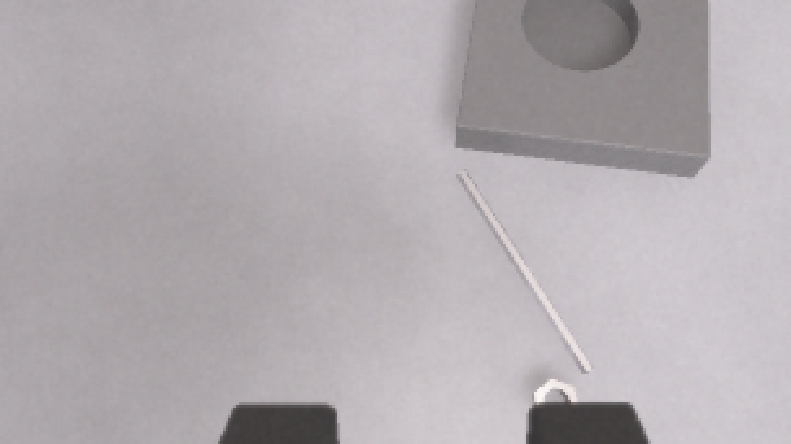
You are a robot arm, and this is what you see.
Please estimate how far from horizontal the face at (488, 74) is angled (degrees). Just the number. 0
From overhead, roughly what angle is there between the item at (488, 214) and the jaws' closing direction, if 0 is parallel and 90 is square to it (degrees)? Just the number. 61
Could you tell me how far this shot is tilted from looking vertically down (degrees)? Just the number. 21
